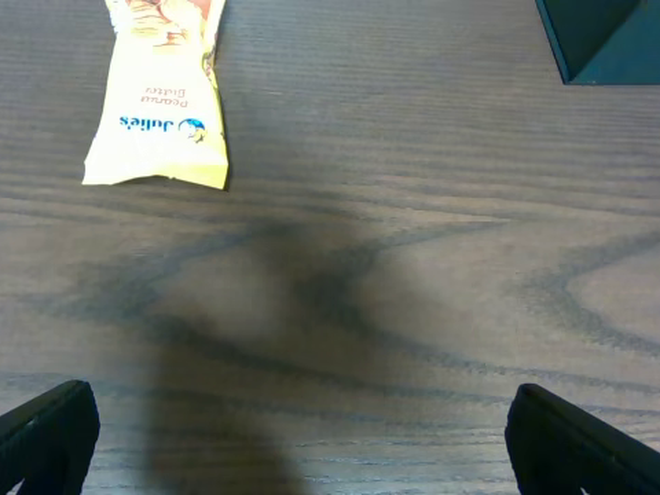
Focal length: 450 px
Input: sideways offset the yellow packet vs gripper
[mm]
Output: Looks like 64 mm to the left.
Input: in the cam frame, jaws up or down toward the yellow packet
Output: Should be up.
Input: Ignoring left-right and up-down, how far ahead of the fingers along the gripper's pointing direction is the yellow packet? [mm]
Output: Roughly 137 mm.
